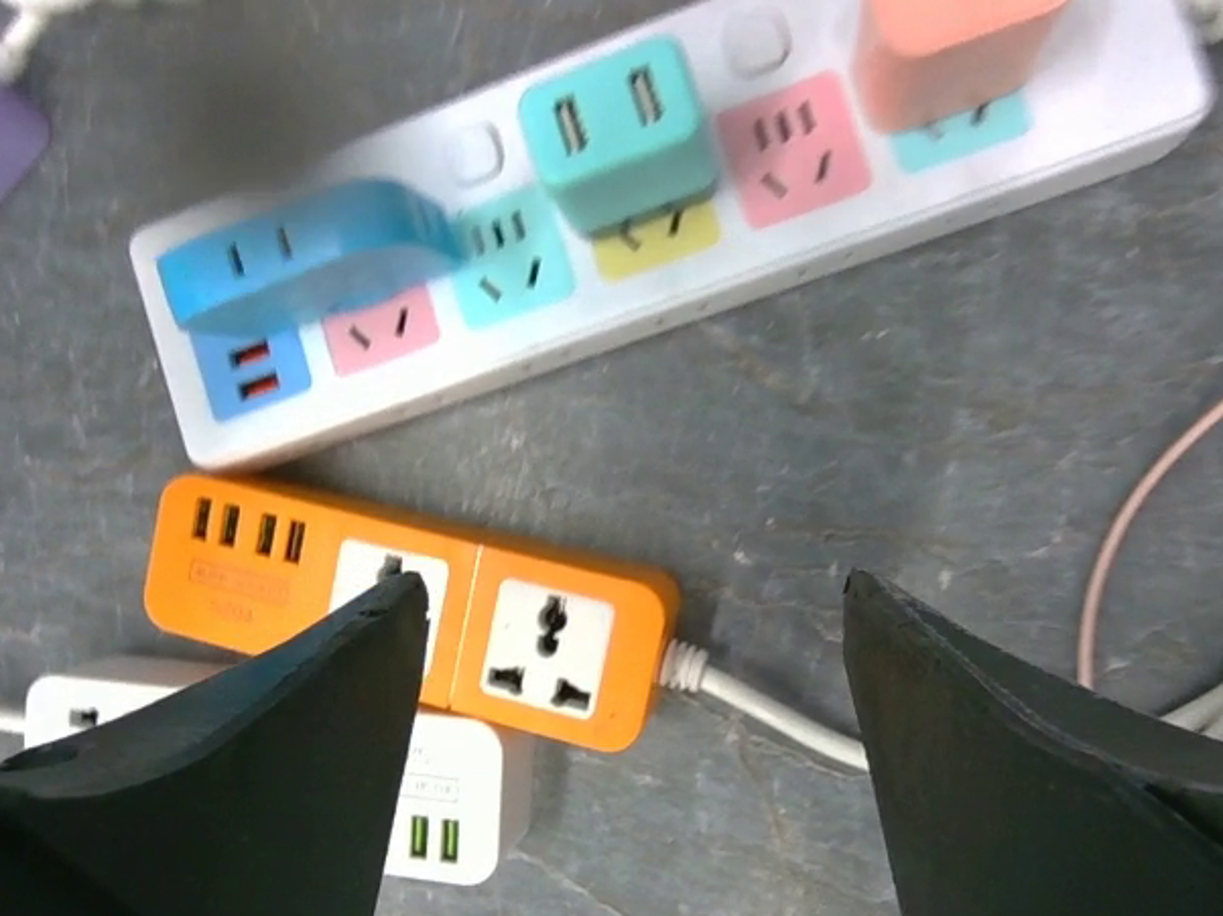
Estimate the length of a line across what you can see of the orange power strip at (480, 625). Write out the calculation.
True size ~ 15.7 cm
Edges: (154, 550), (658, 666)
Size in the image = sqrt((658 - 154)**2 + (666 - 550)**2) = 517 px
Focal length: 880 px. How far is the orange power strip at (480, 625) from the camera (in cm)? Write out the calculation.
Distance = focal length * true size / size in the image = 880 * 15.7 / 517 = 26.7 cm
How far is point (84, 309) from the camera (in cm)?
30.4
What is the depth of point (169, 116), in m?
0.298
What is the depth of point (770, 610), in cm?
26.6
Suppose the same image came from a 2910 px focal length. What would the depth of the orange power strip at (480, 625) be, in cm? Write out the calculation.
Distance = focal length * true size / size in the image = 2910 * 15.7 / 517 = 88.4 cm
